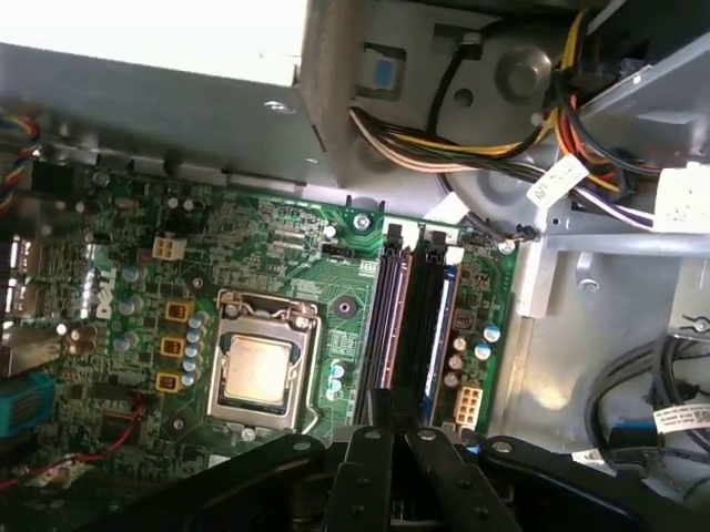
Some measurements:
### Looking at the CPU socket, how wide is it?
0.049 m

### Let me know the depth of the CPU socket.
0.217 m

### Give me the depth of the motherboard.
0.219 m

